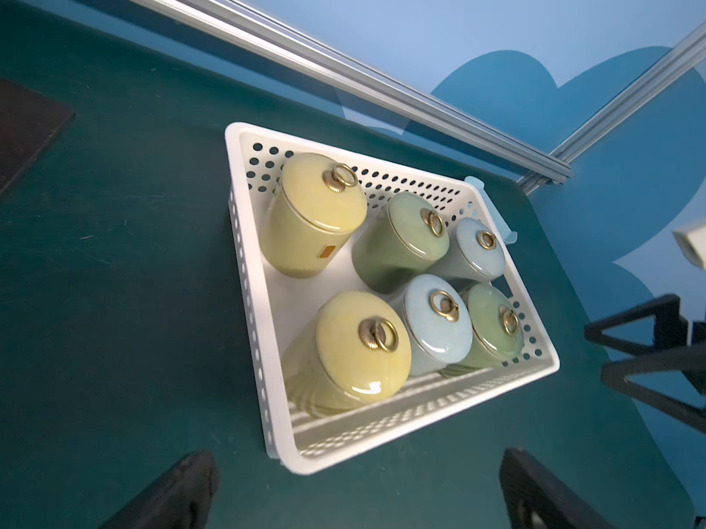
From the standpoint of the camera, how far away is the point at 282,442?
0.507 ft

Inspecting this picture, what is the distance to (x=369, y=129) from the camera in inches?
19.83

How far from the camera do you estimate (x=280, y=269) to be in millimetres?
289

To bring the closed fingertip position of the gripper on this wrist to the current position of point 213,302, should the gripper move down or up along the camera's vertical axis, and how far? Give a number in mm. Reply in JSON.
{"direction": "up", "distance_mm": 26}

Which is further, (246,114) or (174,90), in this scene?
(246,114)

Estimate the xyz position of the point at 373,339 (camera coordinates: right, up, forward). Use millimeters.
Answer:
(14, -49, 198)

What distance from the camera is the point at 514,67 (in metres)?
0.511

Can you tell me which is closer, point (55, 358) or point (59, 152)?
point (55, 358)

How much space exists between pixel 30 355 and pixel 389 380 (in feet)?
0.745

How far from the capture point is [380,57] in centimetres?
44.9

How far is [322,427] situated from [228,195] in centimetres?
22.8

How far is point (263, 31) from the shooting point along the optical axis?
35.1 centimetres

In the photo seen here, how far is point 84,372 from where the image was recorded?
0.635 ft

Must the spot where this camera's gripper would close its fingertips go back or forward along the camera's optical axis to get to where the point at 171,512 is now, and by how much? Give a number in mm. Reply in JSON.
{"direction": "back", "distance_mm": 20}

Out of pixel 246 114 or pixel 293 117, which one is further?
pixel 293 117

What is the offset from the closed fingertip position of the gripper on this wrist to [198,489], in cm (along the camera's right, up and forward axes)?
(-4.7, -0.3, -1.0)

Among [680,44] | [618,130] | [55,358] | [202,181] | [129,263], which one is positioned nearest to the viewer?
[55,358]

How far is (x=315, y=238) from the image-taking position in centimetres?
24.9

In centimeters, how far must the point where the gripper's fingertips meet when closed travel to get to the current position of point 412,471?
22.5

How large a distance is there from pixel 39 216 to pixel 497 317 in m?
0.382

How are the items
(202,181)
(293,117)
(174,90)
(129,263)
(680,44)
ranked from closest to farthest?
1. (129,263)
2. (202,181)
3. (174,90)
4. (293,117)
5. (680,44)

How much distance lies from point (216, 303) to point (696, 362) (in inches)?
14.41

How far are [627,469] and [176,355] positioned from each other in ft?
2.146

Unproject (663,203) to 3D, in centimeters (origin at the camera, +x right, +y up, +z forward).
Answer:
(60.5, 11.1, 57.1)

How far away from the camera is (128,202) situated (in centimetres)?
25.9

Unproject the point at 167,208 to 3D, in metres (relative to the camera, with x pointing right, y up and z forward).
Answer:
(-0.165, 0.045, 0.273)

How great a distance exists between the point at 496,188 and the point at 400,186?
0.386 m
